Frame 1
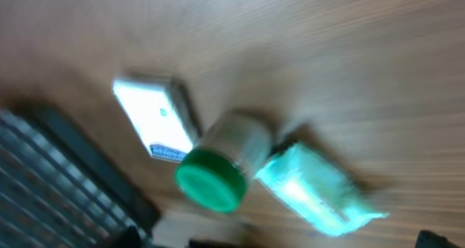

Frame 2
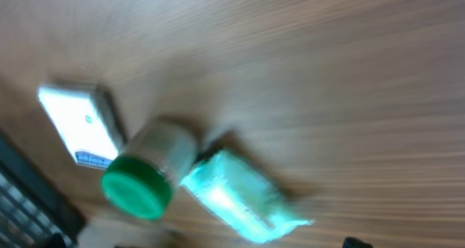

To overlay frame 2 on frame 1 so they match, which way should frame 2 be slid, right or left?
right
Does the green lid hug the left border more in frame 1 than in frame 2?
no
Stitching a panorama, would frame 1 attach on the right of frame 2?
no
